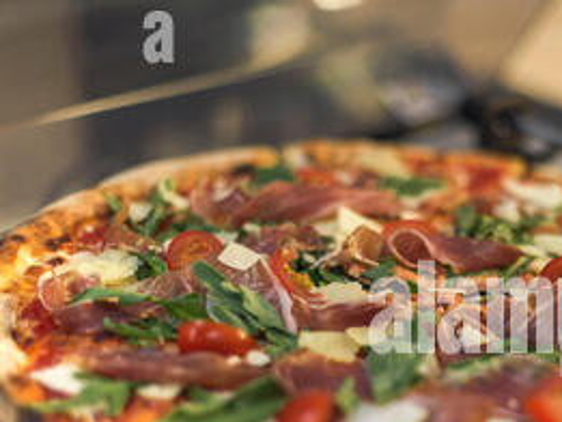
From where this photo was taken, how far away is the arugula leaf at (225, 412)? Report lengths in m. 0.690 meters
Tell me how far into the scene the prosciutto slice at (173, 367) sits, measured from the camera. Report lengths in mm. 711 millimeters
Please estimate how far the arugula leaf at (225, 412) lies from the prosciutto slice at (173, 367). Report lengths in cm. 3.5 centimeters
